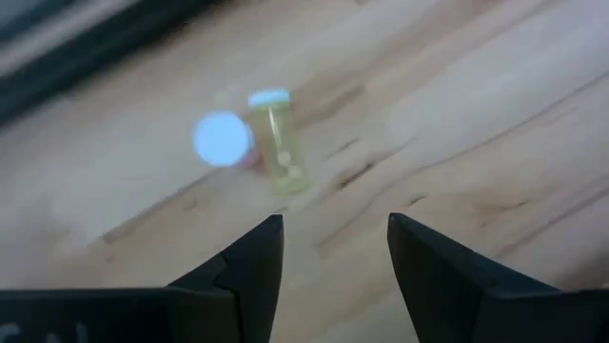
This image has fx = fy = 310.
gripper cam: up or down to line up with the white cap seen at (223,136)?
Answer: up
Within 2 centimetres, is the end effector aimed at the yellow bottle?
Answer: No
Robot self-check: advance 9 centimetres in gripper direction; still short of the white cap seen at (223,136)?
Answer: No
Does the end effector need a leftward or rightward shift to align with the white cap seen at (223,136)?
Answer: left
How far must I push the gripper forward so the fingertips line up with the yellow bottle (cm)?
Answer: 11.3
